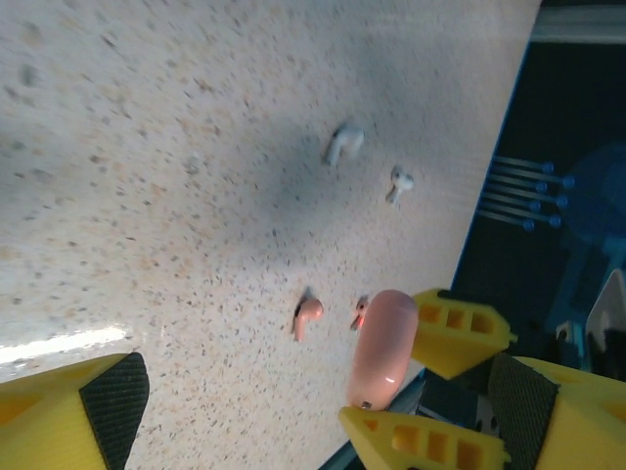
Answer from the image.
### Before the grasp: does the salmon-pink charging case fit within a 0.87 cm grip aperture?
no

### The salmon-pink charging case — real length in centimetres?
4.9 cm

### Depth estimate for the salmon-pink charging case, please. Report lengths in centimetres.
14.7 cm

